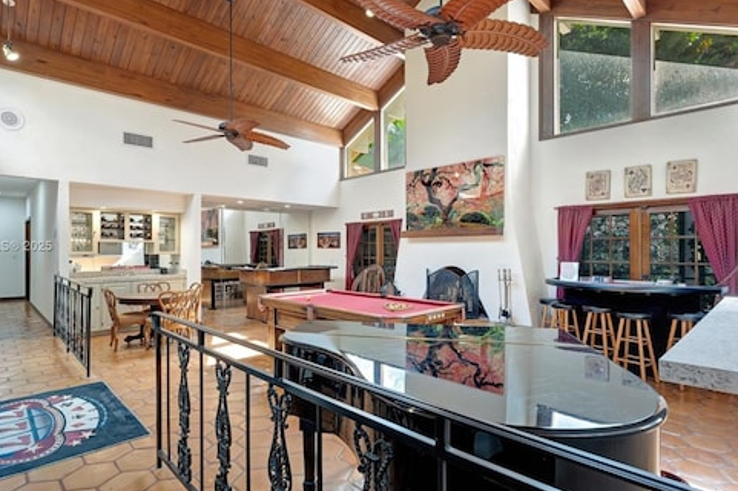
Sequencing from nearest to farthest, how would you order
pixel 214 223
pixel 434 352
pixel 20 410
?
pixel 434 352
pixel 20 410
pixel 214 223

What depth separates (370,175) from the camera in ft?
32.0

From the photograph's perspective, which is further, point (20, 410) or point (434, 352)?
point (20, 410)

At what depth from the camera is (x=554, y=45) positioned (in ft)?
23.1

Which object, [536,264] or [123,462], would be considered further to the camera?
[536,264]

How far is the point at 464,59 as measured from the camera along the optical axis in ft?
23.4

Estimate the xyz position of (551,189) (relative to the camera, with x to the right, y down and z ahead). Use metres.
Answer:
(2.83, -0.87, 6.90)

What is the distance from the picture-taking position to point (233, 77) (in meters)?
8.23

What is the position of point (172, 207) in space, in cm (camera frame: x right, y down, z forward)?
(-394, -75, 844)

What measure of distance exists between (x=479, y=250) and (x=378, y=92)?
4.72m

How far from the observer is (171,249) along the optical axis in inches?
339

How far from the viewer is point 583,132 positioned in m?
6.57

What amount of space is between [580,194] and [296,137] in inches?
232

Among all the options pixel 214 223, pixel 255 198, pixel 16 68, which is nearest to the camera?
pixel 16 68

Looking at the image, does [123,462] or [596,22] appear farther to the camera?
[596,22]

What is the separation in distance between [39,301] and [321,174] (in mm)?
6288

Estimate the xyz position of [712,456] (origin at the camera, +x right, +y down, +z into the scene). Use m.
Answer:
(2.30, 1.42, 3.02)

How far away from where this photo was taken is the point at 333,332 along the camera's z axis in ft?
9.04

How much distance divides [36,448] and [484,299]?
574 cm

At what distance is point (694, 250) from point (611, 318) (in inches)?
63.3

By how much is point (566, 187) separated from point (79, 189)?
8134 mm

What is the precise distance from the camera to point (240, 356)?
5.17 m

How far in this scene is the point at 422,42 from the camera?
3847 mm
